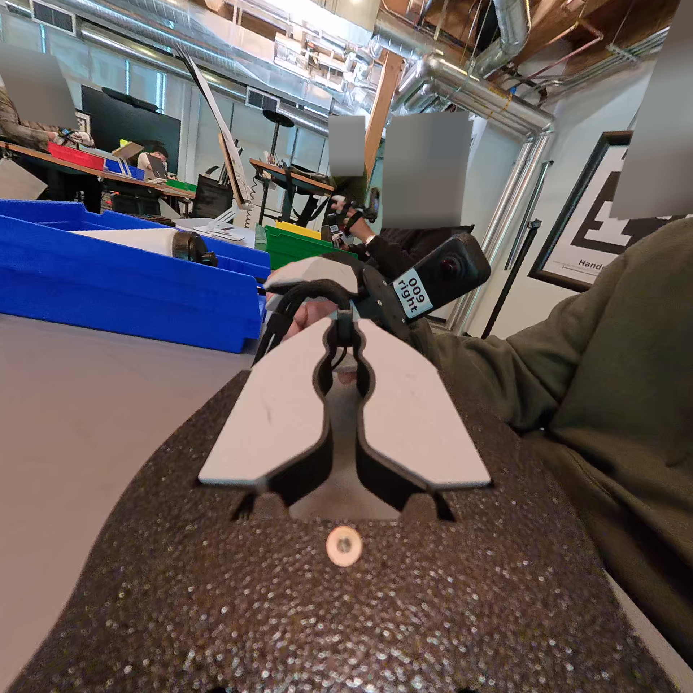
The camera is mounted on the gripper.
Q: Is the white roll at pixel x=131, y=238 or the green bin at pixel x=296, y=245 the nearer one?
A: the white roll
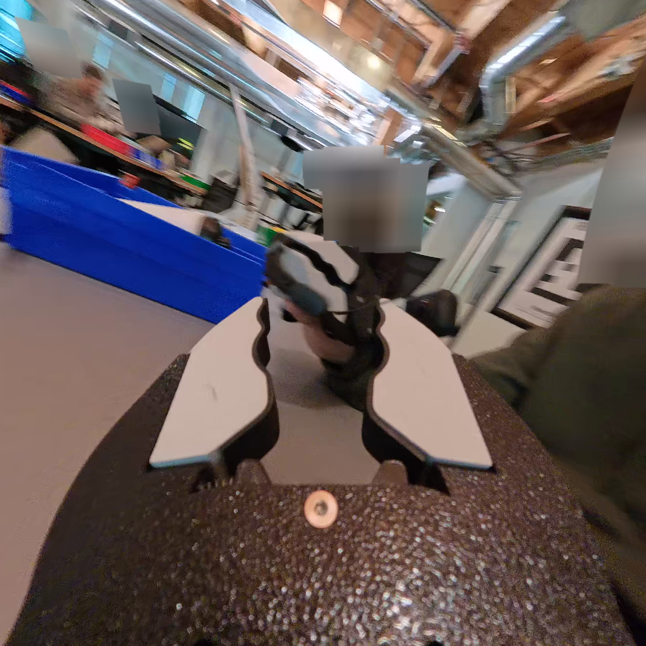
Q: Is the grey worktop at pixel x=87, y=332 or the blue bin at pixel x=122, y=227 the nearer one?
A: the grey worktop
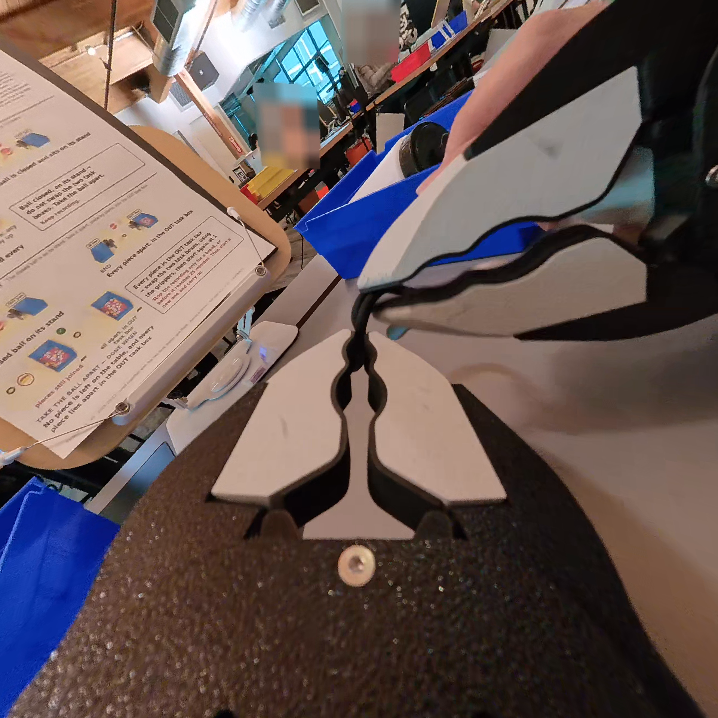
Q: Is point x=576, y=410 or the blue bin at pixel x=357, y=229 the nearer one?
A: point x=576, y=410
